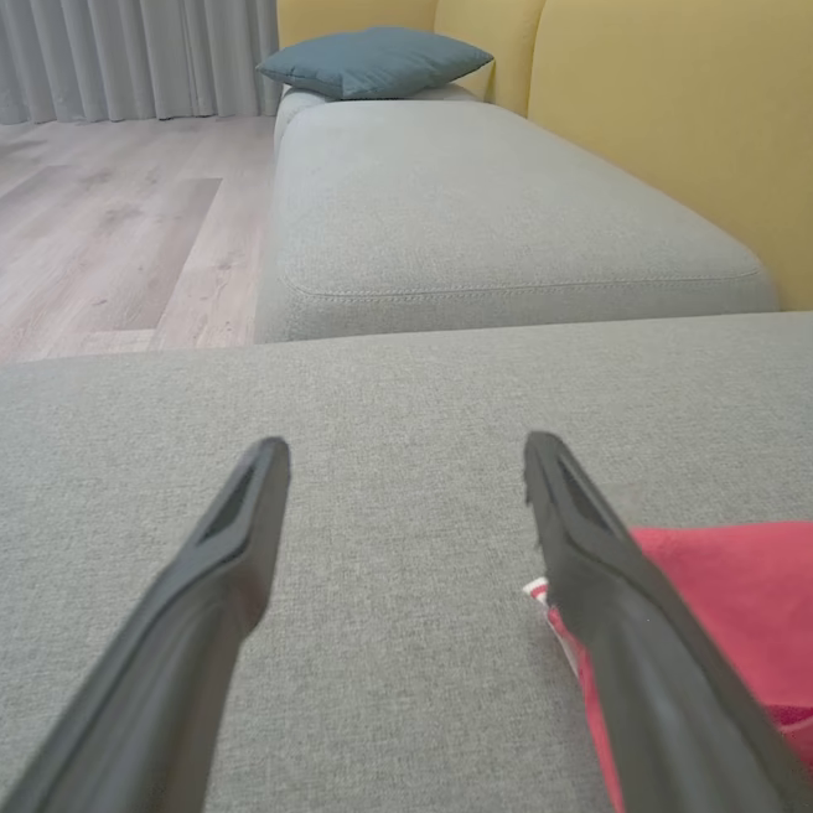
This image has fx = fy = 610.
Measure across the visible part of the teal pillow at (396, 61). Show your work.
Real size: about 64.8 cm
Opposite edges: (258, 66), (491, 59)
Size in the image = sqrt((491 - 258)^2 + (66 - 59)^2) = 233 px
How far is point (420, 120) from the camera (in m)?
1.187
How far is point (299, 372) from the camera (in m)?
0.385
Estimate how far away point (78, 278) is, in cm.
144.8
